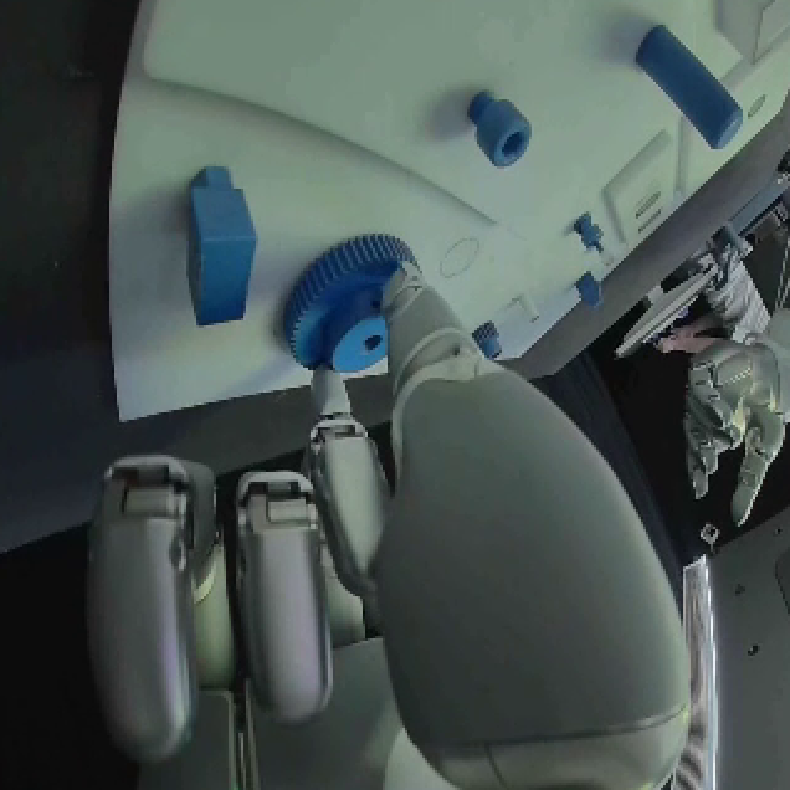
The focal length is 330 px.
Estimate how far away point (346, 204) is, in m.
0.095
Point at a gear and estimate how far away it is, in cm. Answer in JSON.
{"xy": [344, 304], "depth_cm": 12.1}
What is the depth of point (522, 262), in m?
0.191
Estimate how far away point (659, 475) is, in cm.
215.2
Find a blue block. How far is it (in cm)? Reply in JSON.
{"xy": [217, 239], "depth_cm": 5.4}
